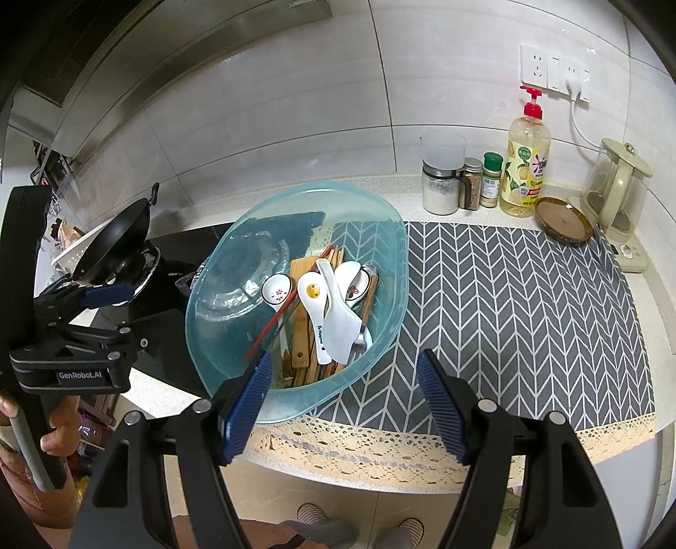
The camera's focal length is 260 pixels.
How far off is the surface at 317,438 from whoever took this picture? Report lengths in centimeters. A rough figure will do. Approx. 26 cm.
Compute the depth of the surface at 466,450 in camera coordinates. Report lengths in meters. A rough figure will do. Approx. 0.06 m.
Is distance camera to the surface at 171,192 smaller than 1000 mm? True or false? True.
